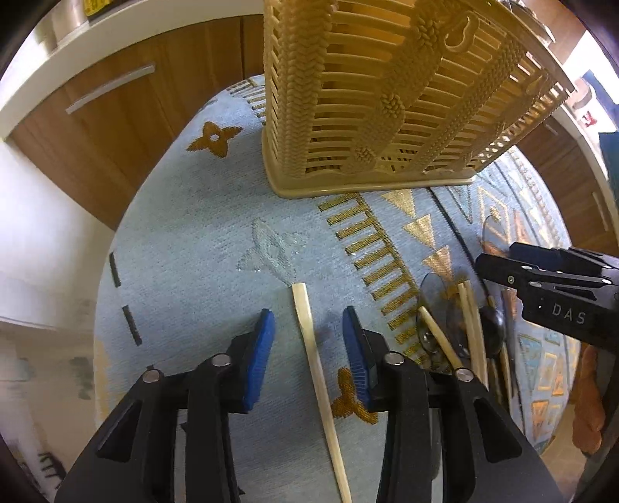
> Who is nearer to the camera, the tan slatted basket near x=387, y=96 or the patterned blue cloth near x=186, y=279?
the tan slatted basket
> Say the depth of the single pale chopstick near x=313, y=351.
12.6cm
> I want to know how far the point at x=412, y=187 is from the camera.
16.2cm
> Please report the distance between the lens and the point at x=304, y=339.
12.7cm
> Report the point-to-point distance between the patterned blue cloth near x=186, y=279 and the point at x=308, y=339.
8.0cm
